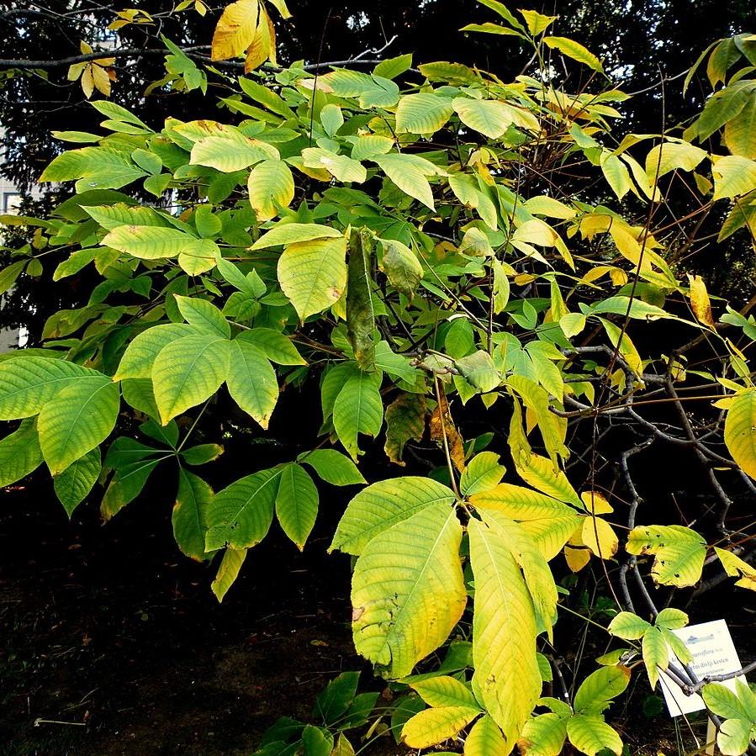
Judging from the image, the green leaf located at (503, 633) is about 14.8 centimetres long.
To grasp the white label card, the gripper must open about 11.6 centimetres.
